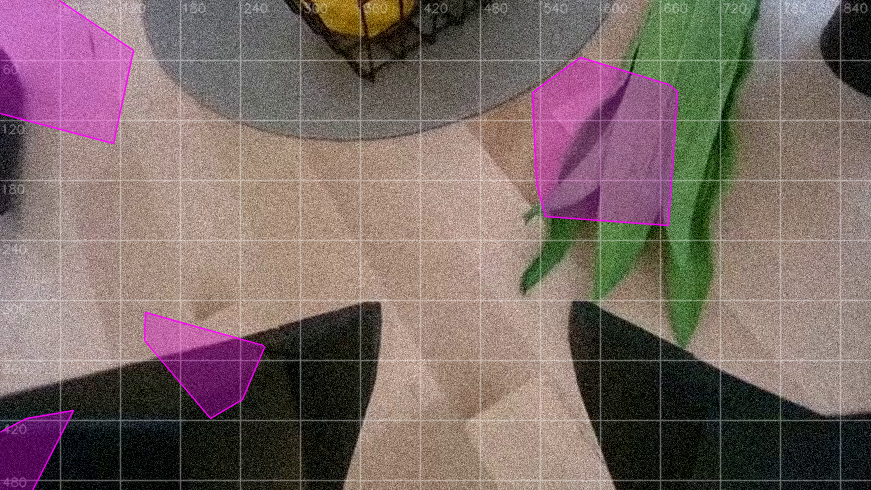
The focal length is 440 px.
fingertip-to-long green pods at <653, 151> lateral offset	9.4 cm right
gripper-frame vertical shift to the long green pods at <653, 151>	2.3 cm up
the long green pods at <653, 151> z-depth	21.0 cm
